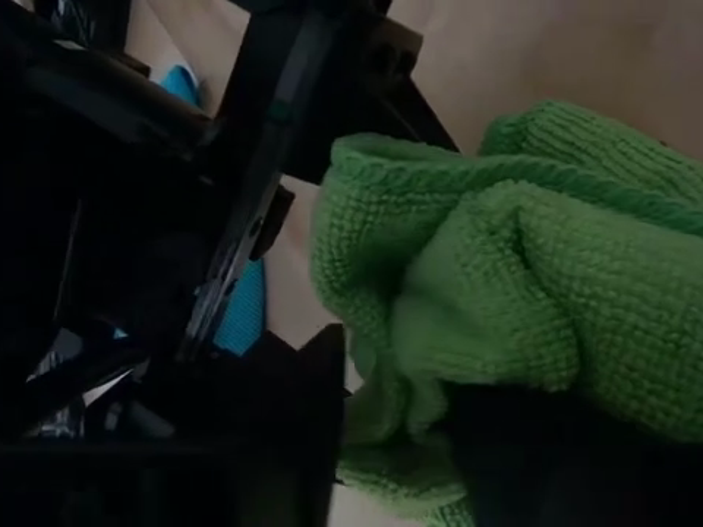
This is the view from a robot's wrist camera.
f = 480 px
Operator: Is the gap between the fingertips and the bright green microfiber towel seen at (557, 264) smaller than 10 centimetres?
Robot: yes
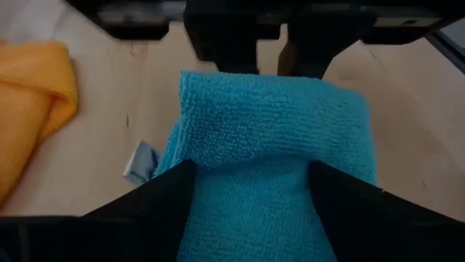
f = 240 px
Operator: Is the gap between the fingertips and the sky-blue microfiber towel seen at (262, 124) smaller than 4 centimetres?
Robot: yes
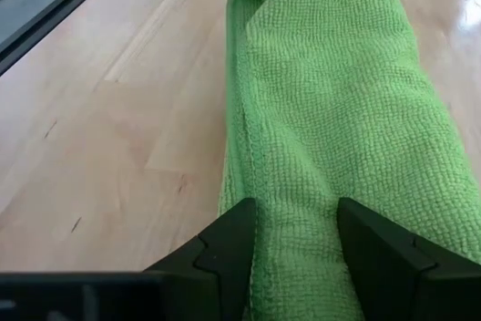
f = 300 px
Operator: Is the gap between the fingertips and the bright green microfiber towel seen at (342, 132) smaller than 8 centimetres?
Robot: yes
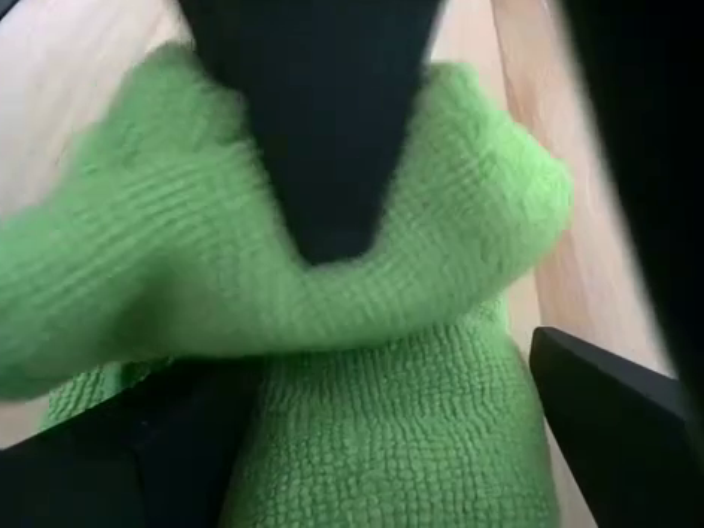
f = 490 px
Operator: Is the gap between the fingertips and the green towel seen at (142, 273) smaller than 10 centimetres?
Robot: yes
